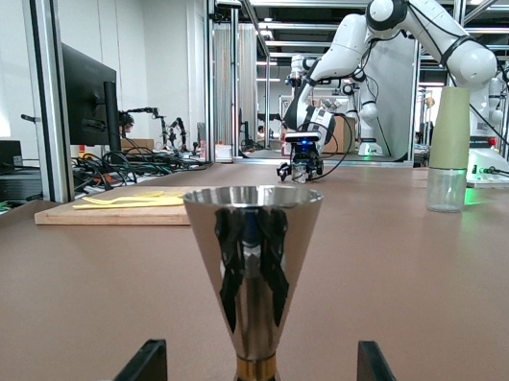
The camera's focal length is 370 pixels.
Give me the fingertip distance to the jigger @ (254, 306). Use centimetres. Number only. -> 5.4
